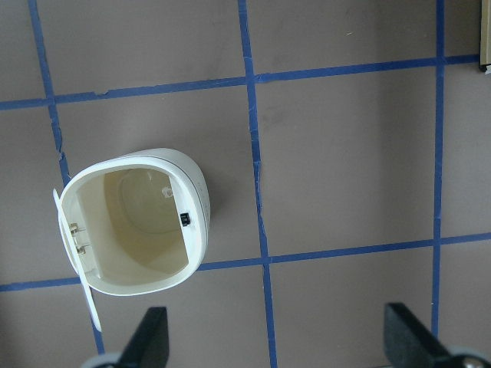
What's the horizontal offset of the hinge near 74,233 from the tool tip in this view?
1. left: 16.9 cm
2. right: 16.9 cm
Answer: 1.
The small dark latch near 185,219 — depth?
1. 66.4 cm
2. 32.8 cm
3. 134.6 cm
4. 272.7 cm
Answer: 2.
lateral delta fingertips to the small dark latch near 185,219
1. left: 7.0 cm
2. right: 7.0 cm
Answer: 1.
